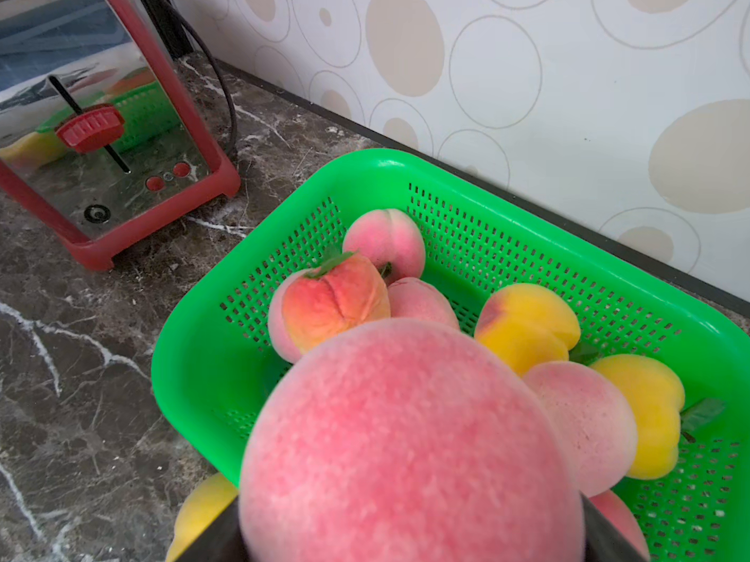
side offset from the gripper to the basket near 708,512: right: 179 mm
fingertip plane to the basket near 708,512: 78 mm
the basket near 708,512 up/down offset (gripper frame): down: 111 mm
